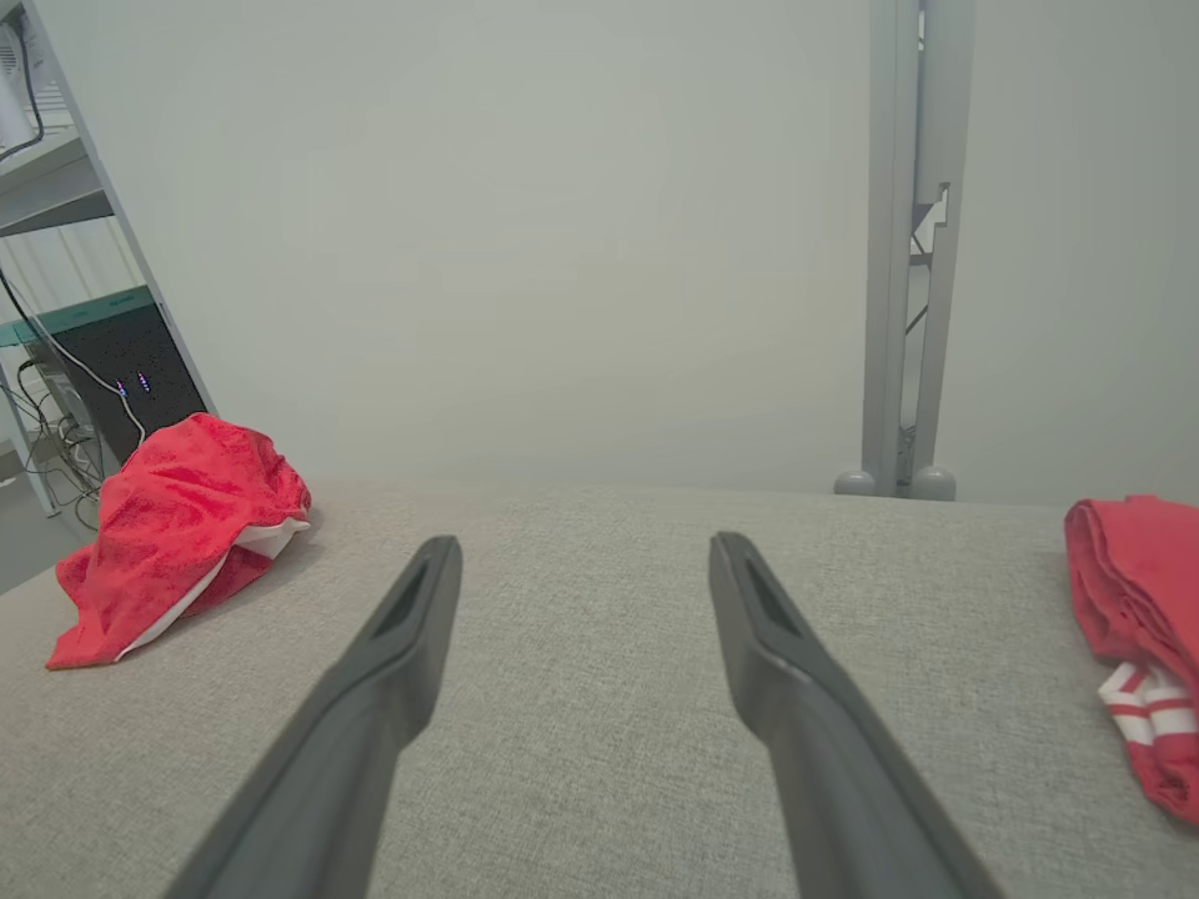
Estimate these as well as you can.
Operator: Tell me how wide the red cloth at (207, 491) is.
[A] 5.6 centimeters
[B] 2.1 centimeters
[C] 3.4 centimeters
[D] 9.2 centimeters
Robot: D
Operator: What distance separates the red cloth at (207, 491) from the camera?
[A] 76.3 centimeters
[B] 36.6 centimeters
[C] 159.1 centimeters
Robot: B
